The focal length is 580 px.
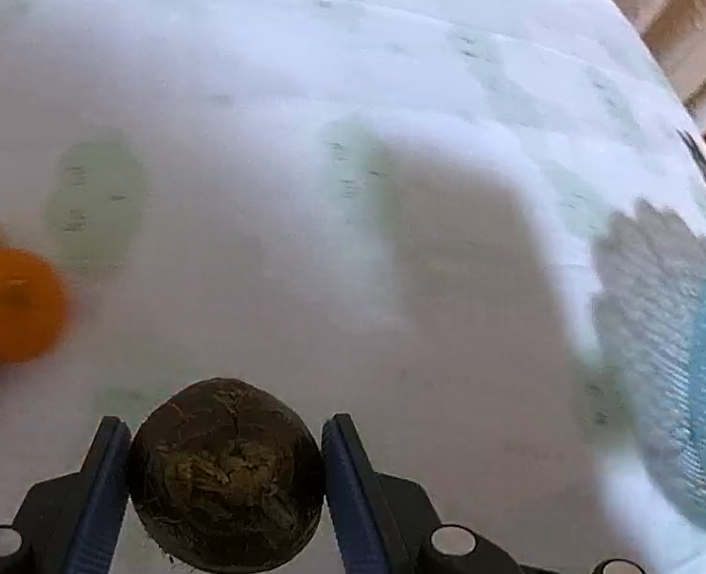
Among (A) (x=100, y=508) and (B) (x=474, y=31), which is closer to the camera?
(A) (x=100, y=508)

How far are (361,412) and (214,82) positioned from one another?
172 mm

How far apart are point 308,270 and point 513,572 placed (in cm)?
18.1

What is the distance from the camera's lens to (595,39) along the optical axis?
46.6 centimetres

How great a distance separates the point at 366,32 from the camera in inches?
13.11

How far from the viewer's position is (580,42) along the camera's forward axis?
0.448 metres

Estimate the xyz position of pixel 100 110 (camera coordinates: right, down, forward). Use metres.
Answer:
(-0.112, -0.082, 0.238)

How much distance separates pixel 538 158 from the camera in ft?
1.114

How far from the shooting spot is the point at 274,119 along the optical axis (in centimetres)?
27.3

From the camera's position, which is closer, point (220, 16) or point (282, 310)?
point (282, 310)

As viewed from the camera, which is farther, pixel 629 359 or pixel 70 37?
pixel 629 359

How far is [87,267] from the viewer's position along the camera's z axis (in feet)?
0.672

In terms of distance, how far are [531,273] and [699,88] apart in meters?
0.910

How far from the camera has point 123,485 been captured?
100mm

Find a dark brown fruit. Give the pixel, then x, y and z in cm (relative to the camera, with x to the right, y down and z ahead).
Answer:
[225, 475], at (-2.2, 3.4, 10.1)

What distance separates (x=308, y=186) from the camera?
0.262 m

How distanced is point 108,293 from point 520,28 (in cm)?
36.8

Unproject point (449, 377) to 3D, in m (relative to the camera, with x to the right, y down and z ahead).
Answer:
(0.042, 0.038, 0.245)
